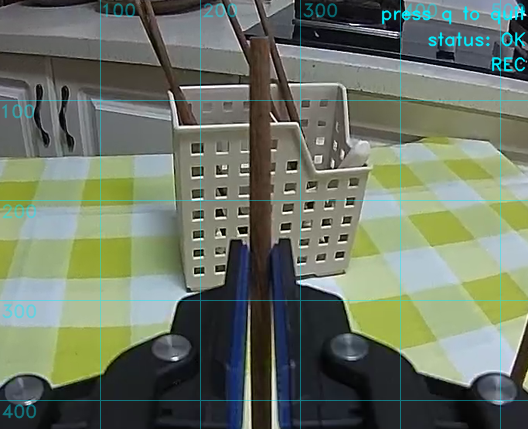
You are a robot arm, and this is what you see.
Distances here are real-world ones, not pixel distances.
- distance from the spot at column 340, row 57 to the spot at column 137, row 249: 17.5 in
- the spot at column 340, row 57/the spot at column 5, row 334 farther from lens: The spot at column 340, row 57
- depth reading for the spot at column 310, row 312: 3.7 in
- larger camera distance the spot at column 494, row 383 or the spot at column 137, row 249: The spot at column 137, row 249
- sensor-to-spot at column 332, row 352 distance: 3.2 in
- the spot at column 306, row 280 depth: 16.1 in
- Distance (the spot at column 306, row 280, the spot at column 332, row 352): 13.1 in
